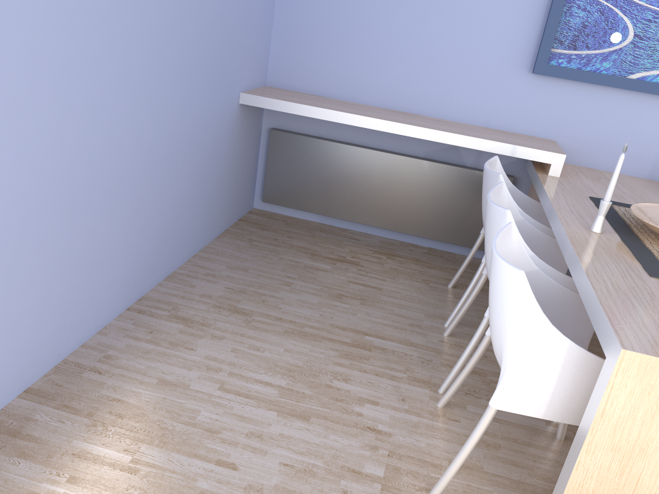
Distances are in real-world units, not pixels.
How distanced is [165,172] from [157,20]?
656mm

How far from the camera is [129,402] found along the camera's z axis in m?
1.97

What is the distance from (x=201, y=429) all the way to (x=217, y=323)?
0.69 metres

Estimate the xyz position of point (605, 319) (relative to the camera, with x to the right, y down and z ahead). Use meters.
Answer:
(0.72, 0.19, 1.50)

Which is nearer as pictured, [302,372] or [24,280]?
[24,280]

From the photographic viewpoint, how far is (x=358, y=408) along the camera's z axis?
214 centimetres

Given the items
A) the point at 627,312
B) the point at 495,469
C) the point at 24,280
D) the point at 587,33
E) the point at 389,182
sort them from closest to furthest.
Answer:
the point at 627,312 < the point at 24,280 < the point at 495,469 < the point at 587,33 < the point at 389,182

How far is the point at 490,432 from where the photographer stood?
6.96 ft

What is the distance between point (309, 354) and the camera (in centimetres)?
242

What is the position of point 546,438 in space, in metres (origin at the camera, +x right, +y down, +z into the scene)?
(0.81, 0.72, 2.14)

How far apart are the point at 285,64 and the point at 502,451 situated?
104 inches

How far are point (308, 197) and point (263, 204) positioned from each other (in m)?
0.37

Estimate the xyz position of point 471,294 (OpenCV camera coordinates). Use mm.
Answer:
(653, 218, 2626)

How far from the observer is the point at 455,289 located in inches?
128

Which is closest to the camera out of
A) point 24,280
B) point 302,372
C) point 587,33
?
point 24,280

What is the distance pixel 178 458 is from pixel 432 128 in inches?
84.2

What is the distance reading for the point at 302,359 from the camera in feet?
7.80

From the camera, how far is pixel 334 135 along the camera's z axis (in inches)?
146

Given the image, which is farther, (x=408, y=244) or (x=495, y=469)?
(x=408, y=244)

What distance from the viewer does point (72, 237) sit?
2021 mm

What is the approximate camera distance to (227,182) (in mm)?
3404

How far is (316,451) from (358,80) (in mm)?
2401

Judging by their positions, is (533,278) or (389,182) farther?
(389,182)
